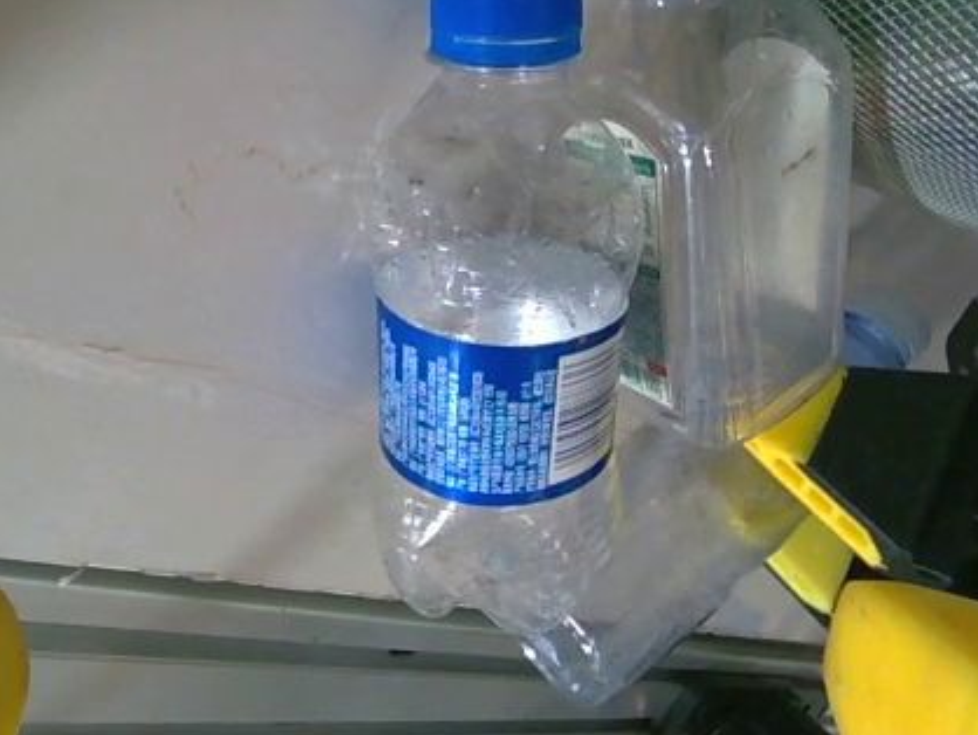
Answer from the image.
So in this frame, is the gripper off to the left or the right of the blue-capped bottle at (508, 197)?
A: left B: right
A

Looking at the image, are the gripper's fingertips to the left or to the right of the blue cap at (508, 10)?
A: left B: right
A

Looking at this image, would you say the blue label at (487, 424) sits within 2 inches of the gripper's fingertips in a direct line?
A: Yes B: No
B

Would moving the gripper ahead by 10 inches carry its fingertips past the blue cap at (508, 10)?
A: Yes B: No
A

